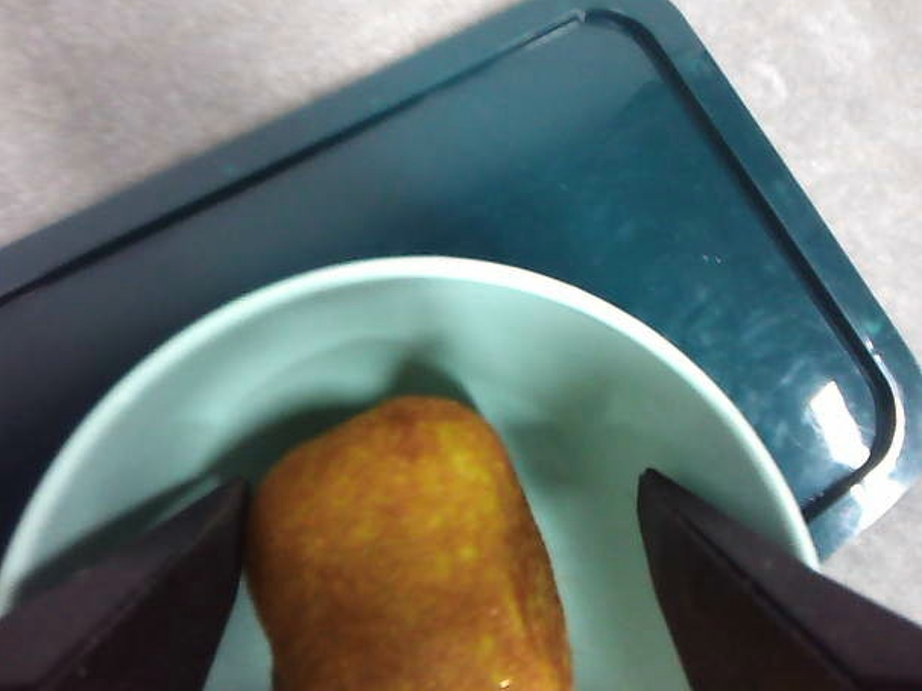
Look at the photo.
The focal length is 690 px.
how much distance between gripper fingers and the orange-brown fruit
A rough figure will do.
0.02 m
